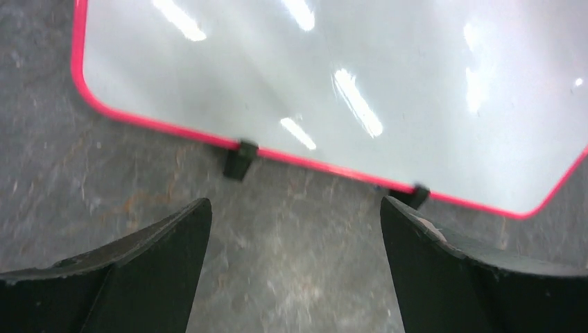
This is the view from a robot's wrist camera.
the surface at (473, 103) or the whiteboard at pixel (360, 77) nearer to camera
It's the whiteboard at pixel (360, 77).
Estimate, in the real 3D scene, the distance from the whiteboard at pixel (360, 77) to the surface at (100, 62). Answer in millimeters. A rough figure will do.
approx 151 millimetres
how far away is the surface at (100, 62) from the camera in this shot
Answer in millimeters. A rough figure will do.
The surface at (100, 62) sits about 167 millimetres away.
